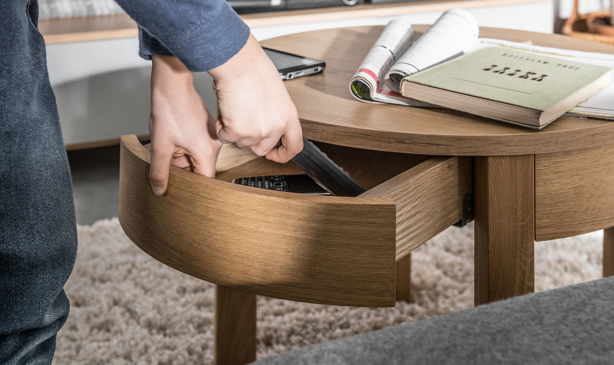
[request] What size is the curved wooden drawer at [288, 227] along its longest edge?
[reply] approximately 1.2 feet
[request] How much is the distance from the wooden table leg at [504, 227] to the black tablet device at [293, 64]?
[reply] approximately 1.5 feet
[request] Which has more distance from the camera: the rolled magazine or the curved wooden drawer at [288, 227]?
[reply] the rolled magazine
[request] Would a ruler show the wooden table leg at [504, 227] as wider than 0.3 feet? Write 1 for yes and 0 for no.
[reply] 0
